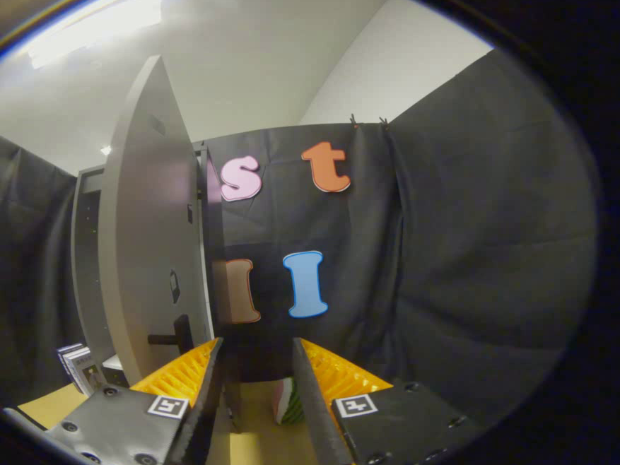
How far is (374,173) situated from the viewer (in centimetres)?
95.8

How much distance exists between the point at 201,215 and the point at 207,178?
0.098m

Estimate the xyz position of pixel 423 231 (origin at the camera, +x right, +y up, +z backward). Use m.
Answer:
(0.444, 0.012, -0.825)

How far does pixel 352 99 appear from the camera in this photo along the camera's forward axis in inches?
51.27

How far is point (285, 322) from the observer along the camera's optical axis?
2.763 feet

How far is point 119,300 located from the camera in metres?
0.119

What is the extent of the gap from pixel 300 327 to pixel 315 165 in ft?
2.495

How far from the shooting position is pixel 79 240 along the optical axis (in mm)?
358

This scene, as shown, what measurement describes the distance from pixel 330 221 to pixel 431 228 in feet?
1.314

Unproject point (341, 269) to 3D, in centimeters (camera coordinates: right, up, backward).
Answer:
(12.7, -16.3, -89.2)

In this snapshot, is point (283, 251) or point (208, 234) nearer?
point (208, 234)

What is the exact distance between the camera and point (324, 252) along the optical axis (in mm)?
896

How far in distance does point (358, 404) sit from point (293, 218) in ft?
2.818

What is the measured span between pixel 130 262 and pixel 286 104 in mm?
2164

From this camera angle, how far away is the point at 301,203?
91.7 centimetres

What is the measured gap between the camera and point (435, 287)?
73.4cm

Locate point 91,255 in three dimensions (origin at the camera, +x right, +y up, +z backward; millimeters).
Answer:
(-570, -58, -407)

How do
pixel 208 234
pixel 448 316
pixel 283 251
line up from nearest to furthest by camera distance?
1. pixel 208 234
2. pixel 448 316
3. pixel 283 251

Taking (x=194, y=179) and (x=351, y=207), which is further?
(x=351, y=207)

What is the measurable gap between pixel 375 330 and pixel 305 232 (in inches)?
21.69

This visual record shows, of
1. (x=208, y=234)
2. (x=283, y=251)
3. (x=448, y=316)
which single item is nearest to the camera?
(x=208, y=234)

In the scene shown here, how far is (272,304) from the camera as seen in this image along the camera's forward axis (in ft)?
2.784

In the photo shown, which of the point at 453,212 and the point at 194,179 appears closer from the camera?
the point at 194,179
